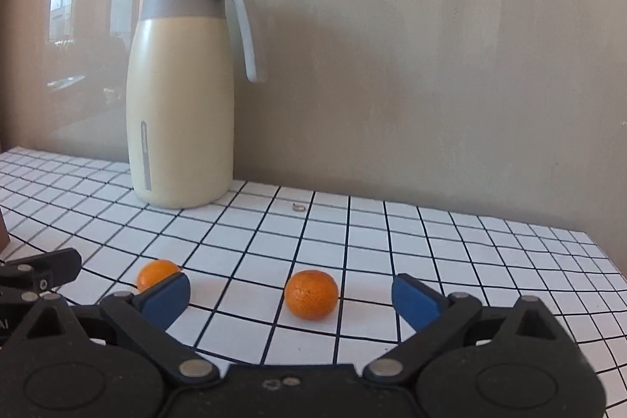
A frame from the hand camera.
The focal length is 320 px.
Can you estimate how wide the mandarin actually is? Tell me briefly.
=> The estimated width of the mandarin is 3.9 centimetres.
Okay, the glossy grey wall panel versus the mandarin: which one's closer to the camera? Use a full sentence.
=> In the comparison between the glossy grey wall panel and the mandarin, the closer to the camera is the mandarin.
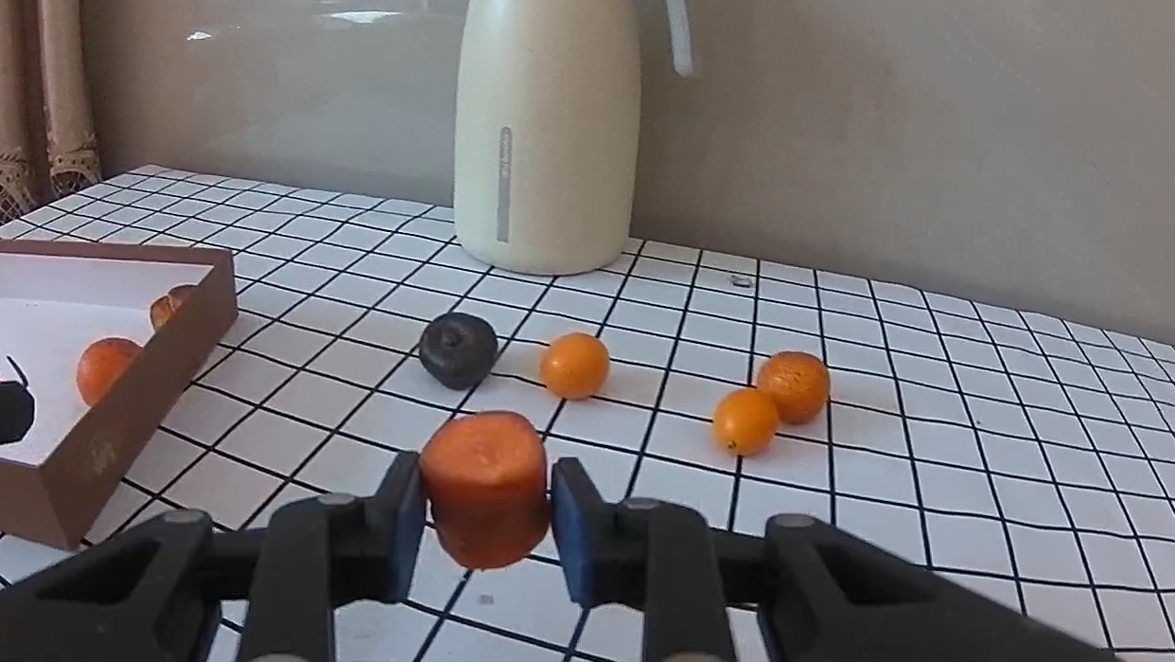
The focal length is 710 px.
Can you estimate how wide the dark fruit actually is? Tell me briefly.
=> The estimated width of the dark fruit is 4.2 centimetres.
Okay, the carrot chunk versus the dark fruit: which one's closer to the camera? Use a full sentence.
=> In the comparison between the carrot chunk and the dark fruit, the closer to the camera is the carrot chunk.
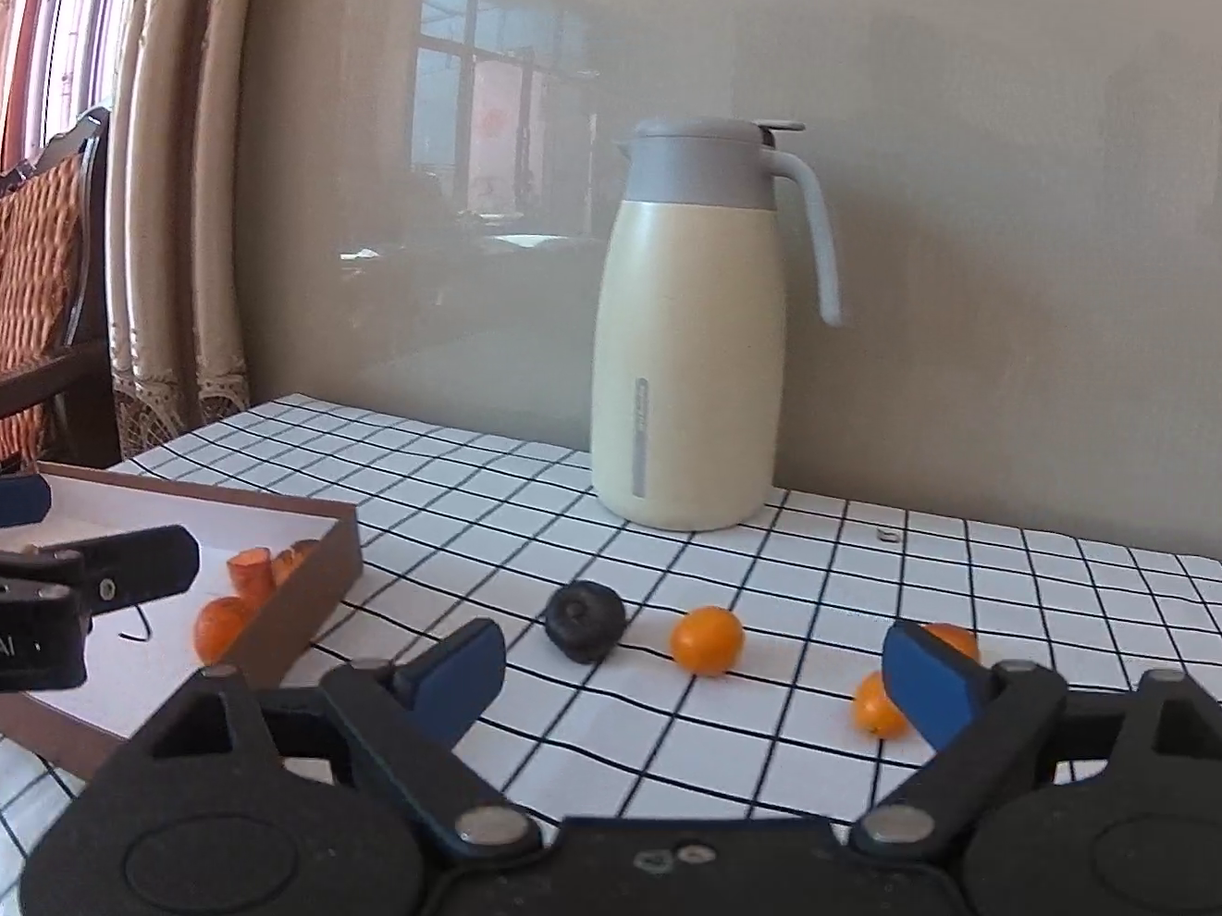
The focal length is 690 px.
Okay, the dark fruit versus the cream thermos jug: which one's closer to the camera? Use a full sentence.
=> In the comparison between the dark fruit and the cream thermos jug, the closer to the camera is the dark fruit.
